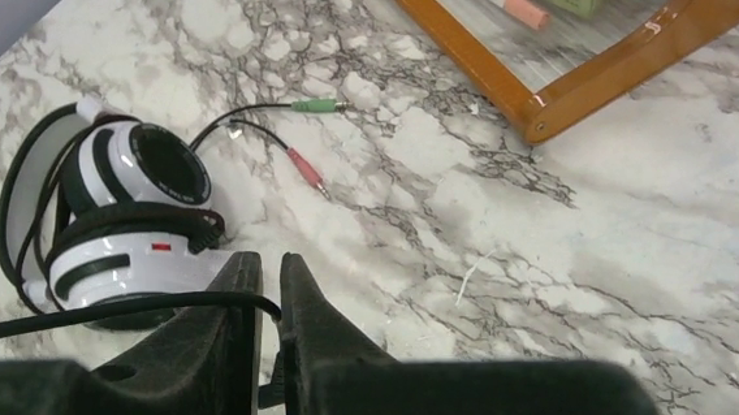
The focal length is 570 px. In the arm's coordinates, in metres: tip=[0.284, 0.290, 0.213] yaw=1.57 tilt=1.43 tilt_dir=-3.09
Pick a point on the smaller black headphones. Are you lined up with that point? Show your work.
Smaller black headphones: pixel (139, 228)
Going straight down, the gripper lands at: (405, 406)
Error right in the image ≈ -0.122 m
Error up in the image ≈ 0.085 m
Image right, in the arm's axes = (cos(yaw), sin(yaw)) = (cos(1.57), sin(1.57)) = (0.001, 1.000)
Image up, in the arm's axes = (-sin(yaw), cos(yaw)) = (-1.000, 0.001)
Move = error right × image right + error up × image up = -0.122 × (0.001, 1.000) + 0.085 × (-1.000, 0.001) = (-0.085, -0.122) m
Target = tip + move = (0.284, 0.290) + (-0.085, -0.122) = (0.199, 0.168) m
Length of the move = √((-0.085)² + (-0.122)²) = 0.149 m
Lined up (within 0.02 m)? 0.149 ≥ 0.02, so no
